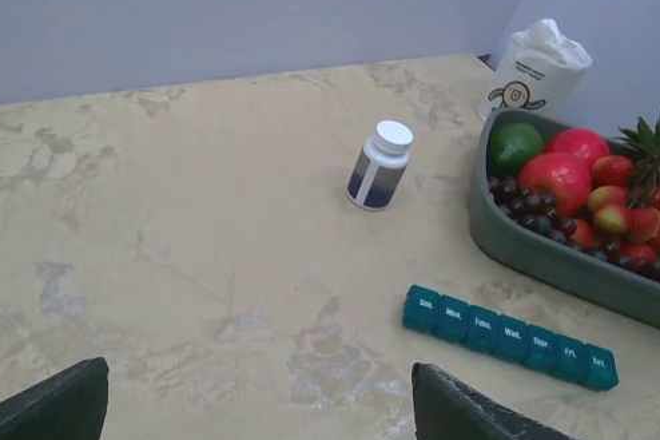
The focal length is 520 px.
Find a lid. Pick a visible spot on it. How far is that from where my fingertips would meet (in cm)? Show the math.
Where the fingertips would meet: pixel (257, 374), depth: about 14.8 cm
Lid: pixel (392, 137), depth: about 51.7 cm
Ahead = object depth - fingertip depth = 51.7 - 14.8 = 36.9 cm
Right of the fingertips: about 11.3 cm
Down from the fingertips: about -17.4 cm
Total distance = sqrt(ahead^2 + right^2 + down^2) = sqrt(36.9^2 + 11.3^2 + (-17.4)^2) = 42.3 cm
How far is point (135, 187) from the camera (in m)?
0.524
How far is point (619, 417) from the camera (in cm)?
46.8
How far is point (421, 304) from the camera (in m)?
0.472
